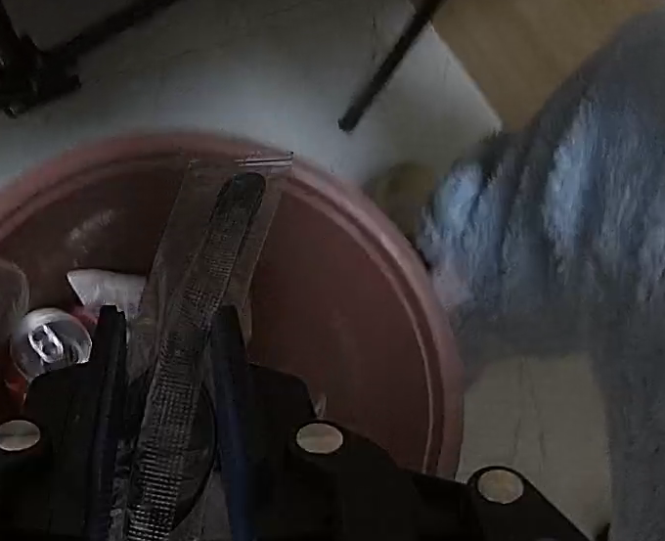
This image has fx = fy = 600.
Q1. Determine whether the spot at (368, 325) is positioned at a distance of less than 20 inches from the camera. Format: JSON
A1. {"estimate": true}

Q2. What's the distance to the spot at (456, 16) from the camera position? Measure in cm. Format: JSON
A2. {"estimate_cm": 85.8}

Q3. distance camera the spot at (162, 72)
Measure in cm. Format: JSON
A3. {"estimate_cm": 67.9}

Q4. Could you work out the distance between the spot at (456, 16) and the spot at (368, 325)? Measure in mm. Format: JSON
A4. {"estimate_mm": 679}

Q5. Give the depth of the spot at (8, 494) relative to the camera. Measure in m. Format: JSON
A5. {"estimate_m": 0.066}

